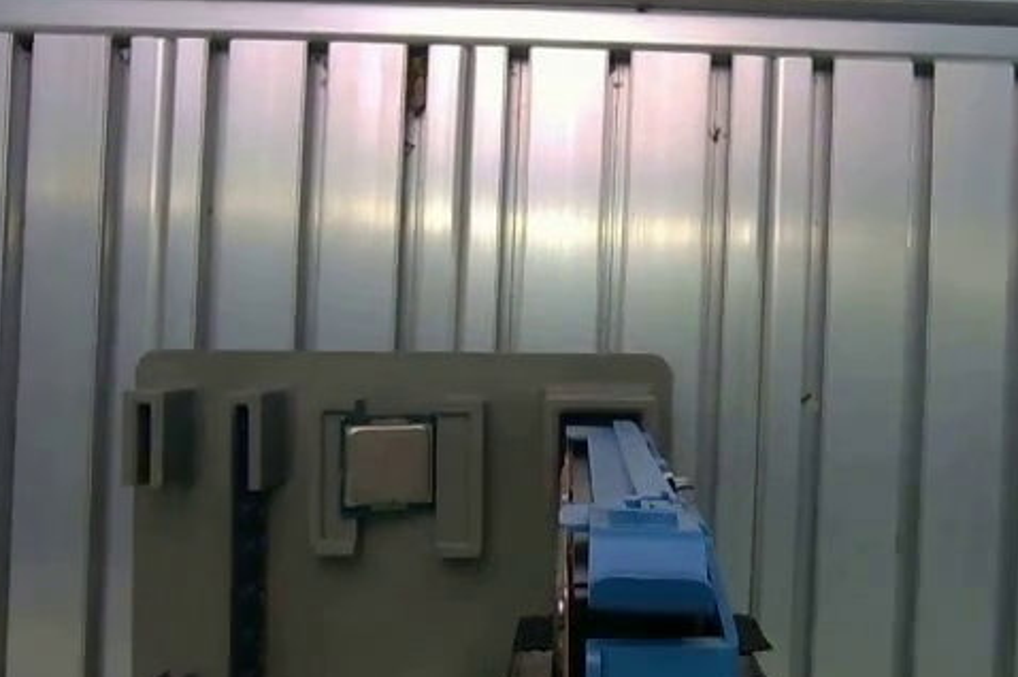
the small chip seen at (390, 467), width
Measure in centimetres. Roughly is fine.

Around 3 centimetres

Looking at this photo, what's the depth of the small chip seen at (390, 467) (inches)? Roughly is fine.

Around 12 inches

